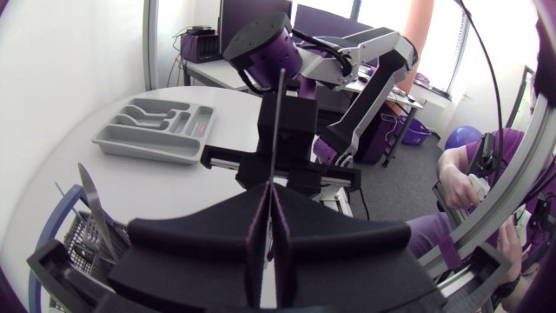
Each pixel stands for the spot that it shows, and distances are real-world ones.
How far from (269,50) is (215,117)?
0.572 meters

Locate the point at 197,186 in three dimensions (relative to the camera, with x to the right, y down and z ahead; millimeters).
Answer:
(-170, 105, 435)

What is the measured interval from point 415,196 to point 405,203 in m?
0.227

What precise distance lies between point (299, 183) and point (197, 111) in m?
0.567

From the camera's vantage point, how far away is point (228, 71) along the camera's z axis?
1156 millimetres

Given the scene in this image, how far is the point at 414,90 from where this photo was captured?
2.337 m

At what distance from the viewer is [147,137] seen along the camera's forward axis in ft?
1.646

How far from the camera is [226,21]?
1004mm

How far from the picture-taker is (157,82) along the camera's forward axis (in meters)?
0.836

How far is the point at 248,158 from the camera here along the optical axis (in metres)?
0.179

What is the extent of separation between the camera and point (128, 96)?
923mm

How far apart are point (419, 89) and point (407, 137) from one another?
0.902 m

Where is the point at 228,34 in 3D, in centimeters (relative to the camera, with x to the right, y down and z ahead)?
(-25.8, -66.4, 106.8)

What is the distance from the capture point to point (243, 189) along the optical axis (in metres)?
0.452

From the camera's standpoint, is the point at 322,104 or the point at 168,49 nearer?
the point at 168,49

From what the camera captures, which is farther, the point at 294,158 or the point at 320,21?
the point at 320,21

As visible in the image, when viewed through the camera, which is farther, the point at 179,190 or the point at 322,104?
the point at 322,104

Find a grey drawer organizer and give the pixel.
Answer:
(157, 130)
